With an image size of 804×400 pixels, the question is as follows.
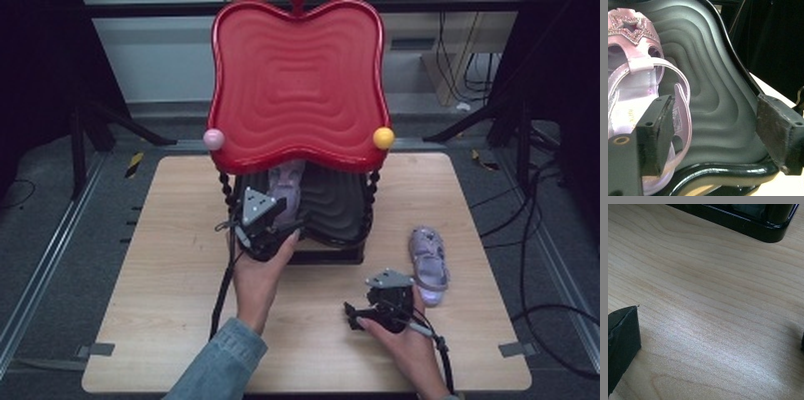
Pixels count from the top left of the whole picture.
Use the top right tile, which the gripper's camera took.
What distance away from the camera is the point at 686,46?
247mm

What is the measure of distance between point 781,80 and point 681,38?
1.42 metres

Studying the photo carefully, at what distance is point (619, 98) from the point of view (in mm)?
153

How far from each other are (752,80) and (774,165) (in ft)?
0.38

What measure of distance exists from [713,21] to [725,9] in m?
1.42

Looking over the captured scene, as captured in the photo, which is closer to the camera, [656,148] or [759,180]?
[656,148]

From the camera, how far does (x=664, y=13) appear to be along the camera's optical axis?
25.8 cm

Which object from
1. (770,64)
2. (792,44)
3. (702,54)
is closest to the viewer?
(702,54)

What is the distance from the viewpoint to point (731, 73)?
0.25 meters

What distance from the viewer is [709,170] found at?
16.2 centimetres

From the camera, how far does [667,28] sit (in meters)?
0.25

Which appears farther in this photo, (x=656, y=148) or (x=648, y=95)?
(x=648, y=95)

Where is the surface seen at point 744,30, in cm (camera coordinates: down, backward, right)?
(-63.4, -168.5, 35.5)

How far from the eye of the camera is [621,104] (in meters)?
0.15

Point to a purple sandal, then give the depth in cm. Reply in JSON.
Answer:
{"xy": [626, 90], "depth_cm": 15.6}

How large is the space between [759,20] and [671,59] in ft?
5.35

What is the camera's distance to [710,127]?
0.669ft

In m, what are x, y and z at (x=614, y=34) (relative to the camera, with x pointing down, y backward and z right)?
(-0.052, -0.142, -0.075)
